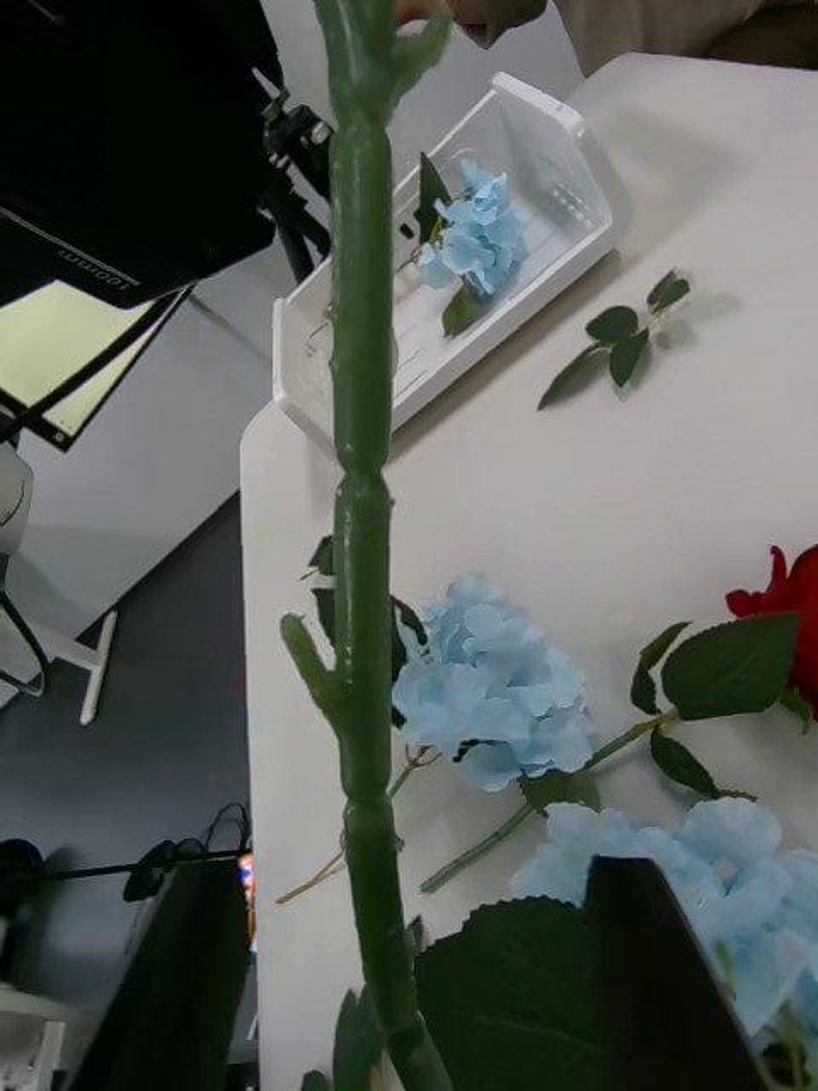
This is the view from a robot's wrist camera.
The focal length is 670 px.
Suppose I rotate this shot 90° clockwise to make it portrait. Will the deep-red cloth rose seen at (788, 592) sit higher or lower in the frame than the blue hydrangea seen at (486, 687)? Lower.
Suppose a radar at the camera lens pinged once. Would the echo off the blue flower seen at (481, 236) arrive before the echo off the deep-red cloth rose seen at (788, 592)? No.
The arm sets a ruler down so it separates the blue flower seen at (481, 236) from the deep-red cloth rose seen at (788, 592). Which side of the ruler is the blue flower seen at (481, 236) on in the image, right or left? Left.
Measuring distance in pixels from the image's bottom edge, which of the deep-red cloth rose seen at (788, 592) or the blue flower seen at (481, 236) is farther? The blue flower.
